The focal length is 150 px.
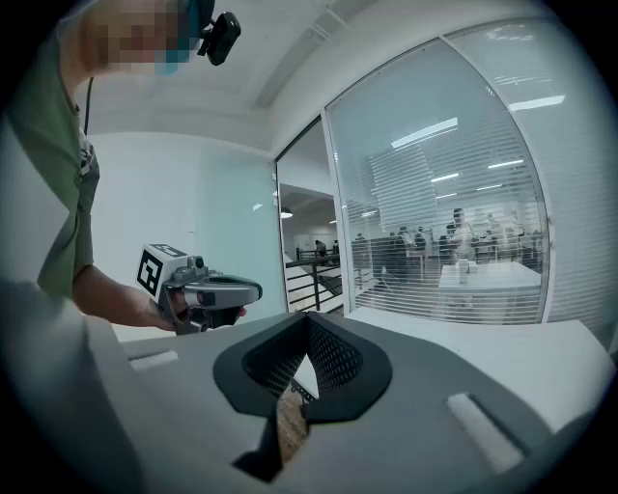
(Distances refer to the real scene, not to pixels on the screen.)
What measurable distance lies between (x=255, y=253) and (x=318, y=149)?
54.93 inches

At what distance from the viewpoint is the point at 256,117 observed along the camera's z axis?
1.58m

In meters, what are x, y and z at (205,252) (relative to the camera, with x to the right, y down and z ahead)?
(-0.997, 0.092, 1.217)

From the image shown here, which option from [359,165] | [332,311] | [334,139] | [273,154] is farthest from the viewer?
[332,311]

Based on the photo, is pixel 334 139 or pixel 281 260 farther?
pixel 281 260

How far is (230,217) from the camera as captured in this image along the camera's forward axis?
54.77 inches

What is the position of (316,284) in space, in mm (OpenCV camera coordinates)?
(110, 712, 2439)

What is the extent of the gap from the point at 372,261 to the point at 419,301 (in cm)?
34.2

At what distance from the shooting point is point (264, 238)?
1607mm

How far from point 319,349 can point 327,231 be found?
3064 millimetres

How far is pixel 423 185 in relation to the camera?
58.2 cm

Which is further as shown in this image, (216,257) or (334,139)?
(216,257)

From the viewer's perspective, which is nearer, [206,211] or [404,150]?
[404,150]

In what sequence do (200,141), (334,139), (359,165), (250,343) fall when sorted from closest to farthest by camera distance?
(250,343), (359,165), (334,139), (200,141)

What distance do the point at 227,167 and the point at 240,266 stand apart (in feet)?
3.61

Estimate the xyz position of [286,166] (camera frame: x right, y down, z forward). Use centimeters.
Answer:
(-31.8, -103.2, 183.0)

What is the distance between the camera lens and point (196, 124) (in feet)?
3.75

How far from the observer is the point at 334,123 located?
3.104ft

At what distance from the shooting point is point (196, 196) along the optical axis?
1186mm

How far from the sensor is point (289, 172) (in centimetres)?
187.9

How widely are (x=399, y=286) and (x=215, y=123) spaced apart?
7.826ft

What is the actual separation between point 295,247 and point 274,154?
1701 millimetres

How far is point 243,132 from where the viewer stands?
148.7 cm
